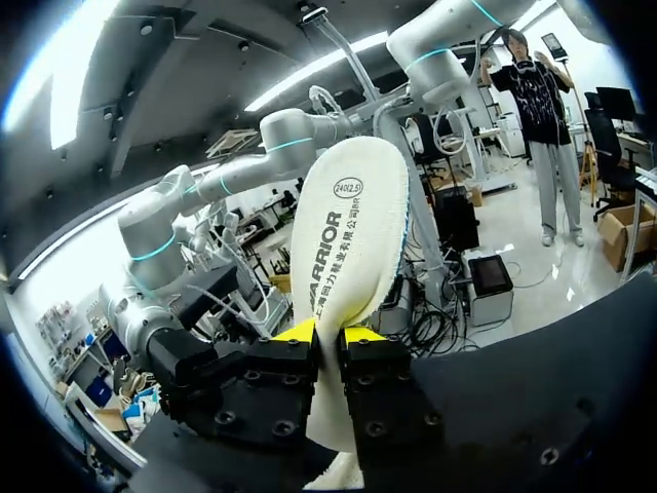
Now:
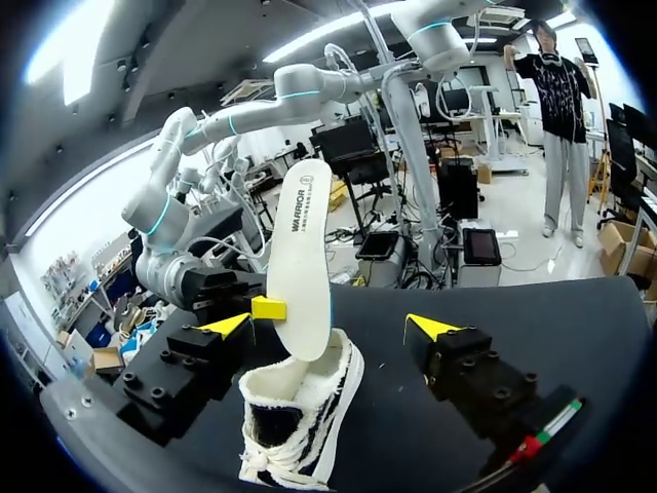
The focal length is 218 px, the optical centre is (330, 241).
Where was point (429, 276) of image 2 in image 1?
[440, 314]
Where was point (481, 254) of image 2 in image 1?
[492, 282]
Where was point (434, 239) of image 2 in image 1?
[441, 277]
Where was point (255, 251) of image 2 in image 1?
[253, 308]
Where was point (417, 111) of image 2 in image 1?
[410, 148]
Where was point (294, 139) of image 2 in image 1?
[280, 187]
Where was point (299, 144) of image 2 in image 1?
[286, 192]
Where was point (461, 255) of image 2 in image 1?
[471, 287]
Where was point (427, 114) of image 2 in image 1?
[421, 150]
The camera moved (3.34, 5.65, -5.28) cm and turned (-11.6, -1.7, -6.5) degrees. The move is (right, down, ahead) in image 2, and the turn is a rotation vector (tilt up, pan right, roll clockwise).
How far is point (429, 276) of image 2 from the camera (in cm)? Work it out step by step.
In image 1: (440, 314)
Lens distortion: too large to triangulate
Depth by eye ~ 112.3 cm
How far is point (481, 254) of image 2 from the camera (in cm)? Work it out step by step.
In image 1: (492, 282)
Lens distortion: too large to triangulate
Depth by eye ~ 85.2 cm
